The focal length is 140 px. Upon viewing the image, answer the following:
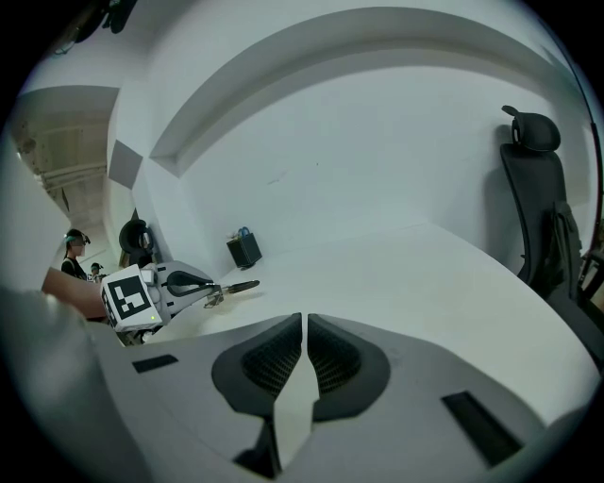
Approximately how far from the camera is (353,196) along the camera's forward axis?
1.566 feet

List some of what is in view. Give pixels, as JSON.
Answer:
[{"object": "person", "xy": [72, 257]}]

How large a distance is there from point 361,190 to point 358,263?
26.9 centimetres

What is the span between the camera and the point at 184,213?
0.713 m

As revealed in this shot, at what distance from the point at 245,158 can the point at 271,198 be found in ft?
0.707

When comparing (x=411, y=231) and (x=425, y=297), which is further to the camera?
(x=411, y=231)

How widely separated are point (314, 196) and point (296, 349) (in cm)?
49.2

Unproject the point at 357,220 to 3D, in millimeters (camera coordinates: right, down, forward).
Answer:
(198, -80, 499)

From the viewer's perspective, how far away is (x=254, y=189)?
572 millimetres

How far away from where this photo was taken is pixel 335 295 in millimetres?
272

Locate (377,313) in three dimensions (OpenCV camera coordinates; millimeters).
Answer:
(117, 113, 197)

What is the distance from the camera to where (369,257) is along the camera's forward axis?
36.4cm

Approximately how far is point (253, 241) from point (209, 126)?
0.652 m

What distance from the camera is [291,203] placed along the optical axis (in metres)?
0.547

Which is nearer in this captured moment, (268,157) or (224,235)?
(268,157)

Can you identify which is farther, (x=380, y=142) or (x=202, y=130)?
(x=202, y=130)

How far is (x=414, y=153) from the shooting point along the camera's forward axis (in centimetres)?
36.8

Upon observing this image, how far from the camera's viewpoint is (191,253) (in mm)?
728
